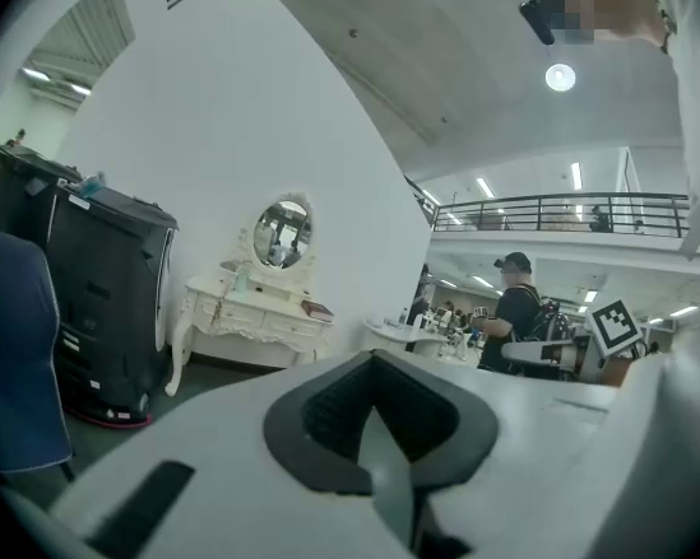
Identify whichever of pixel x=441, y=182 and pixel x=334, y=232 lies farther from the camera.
pixel x=441, y=182
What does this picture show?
A wide-angle view past a gripper's dark jaws shows an ornate white dressing table with an oval mirror, large black units to its left, and a person in a black cap and dark T-shirt to its right.
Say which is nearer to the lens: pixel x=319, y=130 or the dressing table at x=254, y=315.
dressing table at x=254, y=315
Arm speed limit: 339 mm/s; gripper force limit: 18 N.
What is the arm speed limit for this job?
339 mm/s
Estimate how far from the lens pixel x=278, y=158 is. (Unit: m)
1.46
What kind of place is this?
It is a large, bright indoor space with white walls and a railed upper level.
